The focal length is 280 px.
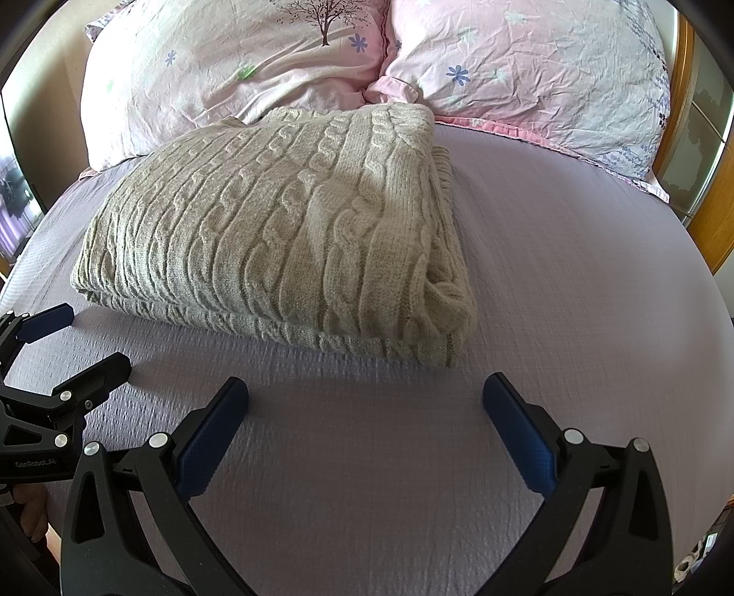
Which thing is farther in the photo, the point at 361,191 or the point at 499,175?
the point at 499,175

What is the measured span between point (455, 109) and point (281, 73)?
21.7cm

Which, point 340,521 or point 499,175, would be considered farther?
point 499,175

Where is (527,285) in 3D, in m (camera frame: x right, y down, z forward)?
(0.092, -0.010, 0.146)

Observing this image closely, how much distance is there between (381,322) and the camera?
0.288 feet

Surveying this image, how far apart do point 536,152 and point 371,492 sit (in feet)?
1.274

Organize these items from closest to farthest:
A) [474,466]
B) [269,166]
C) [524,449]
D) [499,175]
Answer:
[524,449]
[474,466]
[269,166]
[499,175]

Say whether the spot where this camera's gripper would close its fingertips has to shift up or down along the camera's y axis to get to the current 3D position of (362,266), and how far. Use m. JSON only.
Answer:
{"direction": "up", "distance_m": 0.048}

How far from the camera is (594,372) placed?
0.367ft

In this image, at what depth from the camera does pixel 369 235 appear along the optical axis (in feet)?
0.297

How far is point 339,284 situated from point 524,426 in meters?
0.075

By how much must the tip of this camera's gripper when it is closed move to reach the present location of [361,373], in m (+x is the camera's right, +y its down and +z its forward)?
(-0.004, -0.007, -0.010)

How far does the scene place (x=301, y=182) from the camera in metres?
0.114

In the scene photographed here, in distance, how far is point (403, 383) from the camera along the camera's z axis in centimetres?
11.6

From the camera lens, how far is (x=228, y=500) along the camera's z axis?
8.3 centimetres

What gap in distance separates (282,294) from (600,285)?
198 millimetres

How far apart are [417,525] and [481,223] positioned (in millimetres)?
177

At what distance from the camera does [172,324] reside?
13.0cm

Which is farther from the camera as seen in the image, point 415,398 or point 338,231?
point 415,398

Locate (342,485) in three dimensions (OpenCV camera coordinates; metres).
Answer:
(-0.010, 0.069, 0.091)

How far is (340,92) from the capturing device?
0.889ft

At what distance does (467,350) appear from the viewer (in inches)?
4.92

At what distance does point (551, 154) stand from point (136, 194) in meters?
0.439

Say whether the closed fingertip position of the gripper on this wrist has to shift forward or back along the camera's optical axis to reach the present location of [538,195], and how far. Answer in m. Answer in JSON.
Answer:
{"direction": "forward", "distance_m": 0.079}

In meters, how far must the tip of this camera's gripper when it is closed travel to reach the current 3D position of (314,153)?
0.120

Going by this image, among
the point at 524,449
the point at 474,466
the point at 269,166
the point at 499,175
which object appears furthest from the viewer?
the point at 499,175

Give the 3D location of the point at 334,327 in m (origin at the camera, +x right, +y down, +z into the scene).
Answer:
(-0.011, 0.008, 0.093)
